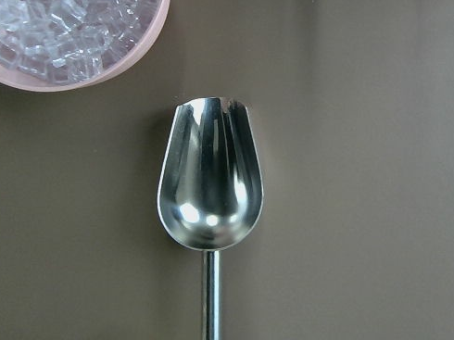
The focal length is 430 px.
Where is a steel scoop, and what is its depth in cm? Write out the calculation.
Location: (210, 178)
Opposite edges: (158, 209), (254, 226)
Apparent span = √((254 − 158)² + (226 − 209)²) = 97 px
Real span ≈ 9.0 cm
Depth = focal length × real span / apparent span = 430 × 9.0 / 97 = 39.9 cm
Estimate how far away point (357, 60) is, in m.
0.437
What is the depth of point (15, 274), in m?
0.433
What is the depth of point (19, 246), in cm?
43.5
